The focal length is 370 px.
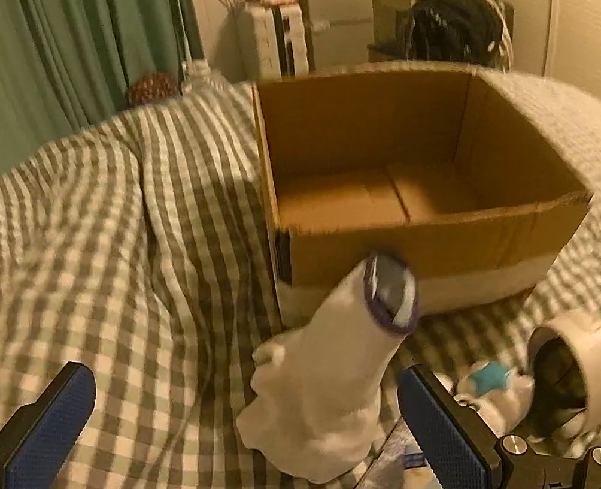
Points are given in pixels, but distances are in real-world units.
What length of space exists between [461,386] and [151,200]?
284 mm

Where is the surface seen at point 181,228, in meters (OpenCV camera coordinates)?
(-0.098, -0.014, 0.295)

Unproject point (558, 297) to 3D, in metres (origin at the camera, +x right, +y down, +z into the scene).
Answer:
(0.227, 0.042, 0.260)

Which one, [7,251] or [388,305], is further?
[7,251]

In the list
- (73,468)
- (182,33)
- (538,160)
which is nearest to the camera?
(73,468)

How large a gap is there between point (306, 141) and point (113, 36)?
203.1 centimetres

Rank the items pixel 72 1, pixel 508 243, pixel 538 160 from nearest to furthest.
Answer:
pixel 508 243 < pixel 538 160 < pixel 72 1

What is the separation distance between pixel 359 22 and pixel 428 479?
2122mm

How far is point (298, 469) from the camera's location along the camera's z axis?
17.8 cm

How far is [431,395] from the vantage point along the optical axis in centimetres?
9.3

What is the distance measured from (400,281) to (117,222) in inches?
8.11

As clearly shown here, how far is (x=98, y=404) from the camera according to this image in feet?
0.521

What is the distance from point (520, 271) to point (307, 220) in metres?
0.185

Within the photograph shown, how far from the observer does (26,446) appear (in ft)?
0.183

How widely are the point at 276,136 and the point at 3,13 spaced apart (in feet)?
4.388

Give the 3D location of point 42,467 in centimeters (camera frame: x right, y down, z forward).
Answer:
(-6.0, 5.4, 6.0)

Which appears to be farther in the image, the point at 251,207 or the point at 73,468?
the point at 251,207

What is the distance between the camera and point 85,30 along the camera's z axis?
4.987 feet

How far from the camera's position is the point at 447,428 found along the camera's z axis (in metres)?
0.081

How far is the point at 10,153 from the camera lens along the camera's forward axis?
88.1 centimetres

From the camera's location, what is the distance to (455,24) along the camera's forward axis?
119.1 cm

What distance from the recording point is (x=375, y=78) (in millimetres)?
301

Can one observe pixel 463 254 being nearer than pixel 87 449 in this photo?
No
